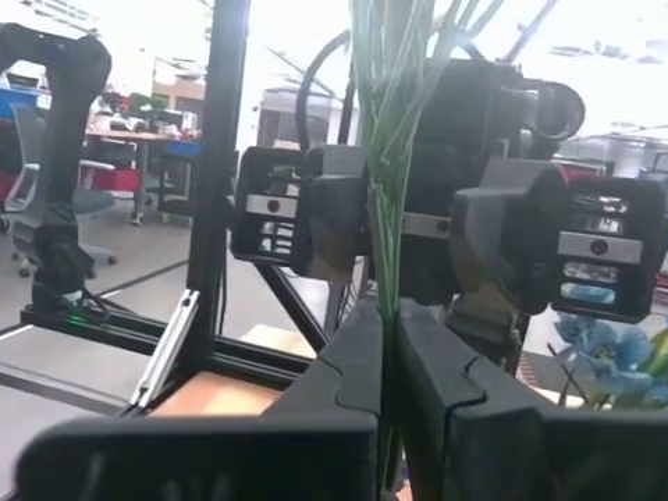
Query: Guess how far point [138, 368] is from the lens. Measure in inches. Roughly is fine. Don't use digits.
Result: Eighty-two inches
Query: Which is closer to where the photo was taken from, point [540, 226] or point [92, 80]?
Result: Point [540, 226]
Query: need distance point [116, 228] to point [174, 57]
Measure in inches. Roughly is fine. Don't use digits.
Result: Sixty-seven inches
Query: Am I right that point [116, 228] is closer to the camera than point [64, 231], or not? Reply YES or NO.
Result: NO
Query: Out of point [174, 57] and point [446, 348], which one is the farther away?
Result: Point [174, 57]
